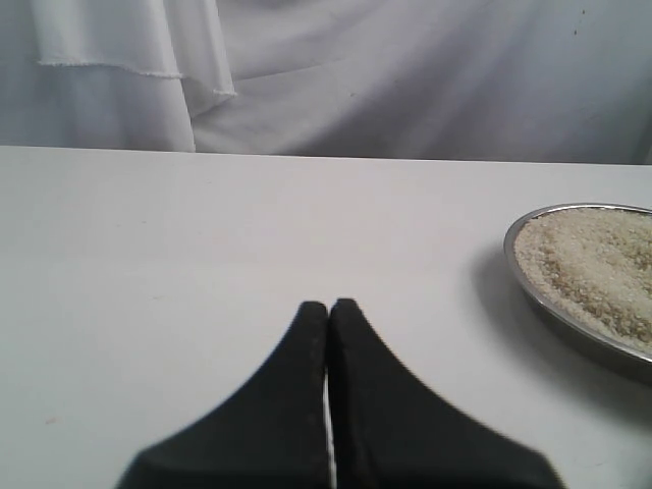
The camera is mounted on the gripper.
(1) I'd like the distance from the camera to point (437, 429).
Solution: Somewhere near 0.066 m.
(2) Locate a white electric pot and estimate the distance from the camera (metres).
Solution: I can't find the white electric pot in this picture.
(3) Give the depth of point (300, 41) relative to the camera.
Solution: 0.826 m from the camera.
(4) What's the distance from my viewpoint to the steel plate?
Solution: 0.363 m from the camera.
